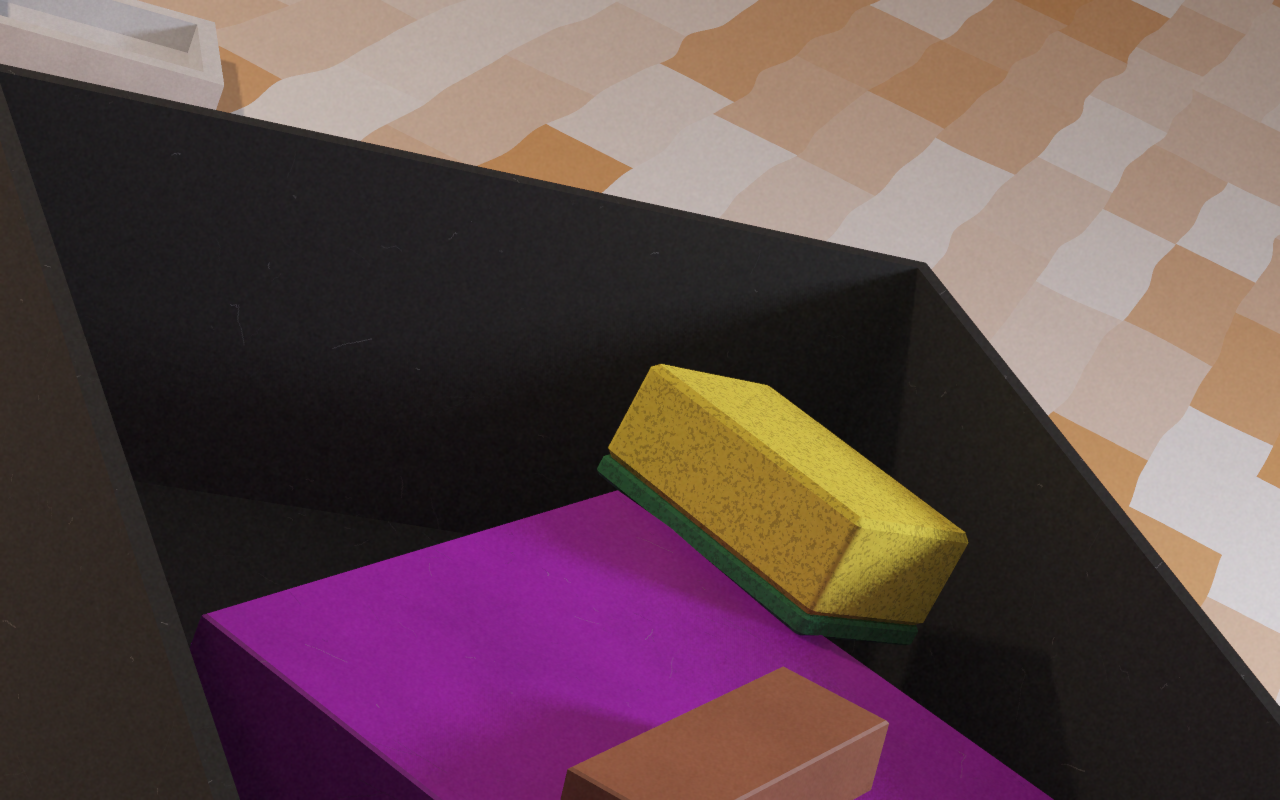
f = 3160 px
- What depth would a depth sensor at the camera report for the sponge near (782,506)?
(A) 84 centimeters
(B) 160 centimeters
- (A)
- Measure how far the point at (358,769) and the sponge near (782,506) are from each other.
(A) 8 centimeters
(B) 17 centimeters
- (B)
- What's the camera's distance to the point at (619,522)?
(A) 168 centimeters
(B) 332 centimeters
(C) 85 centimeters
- (C)
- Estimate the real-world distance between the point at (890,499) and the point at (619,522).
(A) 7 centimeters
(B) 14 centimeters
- (A)
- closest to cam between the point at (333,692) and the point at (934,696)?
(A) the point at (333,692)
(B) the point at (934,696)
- (A)
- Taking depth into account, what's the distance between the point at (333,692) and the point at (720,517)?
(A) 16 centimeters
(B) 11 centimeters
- (A)
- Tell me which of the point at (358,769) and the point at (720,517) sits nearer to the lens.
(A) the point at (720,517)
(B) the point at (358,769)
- (B)
